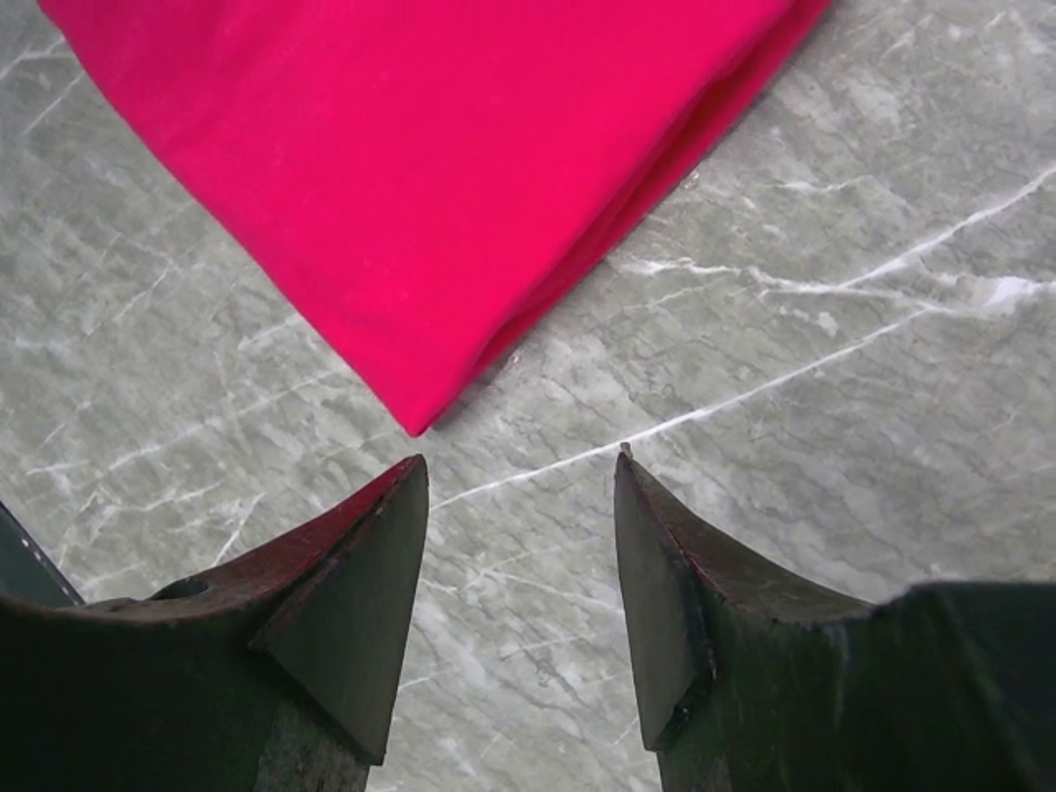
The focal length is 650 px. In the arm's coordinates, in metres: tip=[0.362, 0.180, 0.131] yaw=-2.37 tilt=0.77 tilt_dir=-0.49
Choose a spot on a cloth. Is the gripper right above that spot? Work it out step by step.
Cloth: pixel (426, 164)
Going straight down, the gripper lands at: (615, 397)
Offset right in the image ≈ -0.073 m
Offset up in the image ≈ 0.090 m
Image right, in the arm's axes = (cos(yaw), sin(yaw)) = (cos(-2.37), sin(-2.37)) = (-0.717, -0.697)
Image up, in the arm's axes = (-sin(yaw), cos(yaw)) = (0.697, -0.717)
Move = offset right · image right + offset up · image up = -0.073 · (-0.717, -0.697) + 0.090 · (0.697, -0.717) = (0.115, -0.014) m
Goal = tip + move = (0.362, 0.180) + (0.115, -0.014) = (0.477, 0.166) m
Distance to move = √(0.115² + (-0.014)²) = 0.116 m
Lined up (within 0.02 m)? 0.116 ≥ 0.02, so no
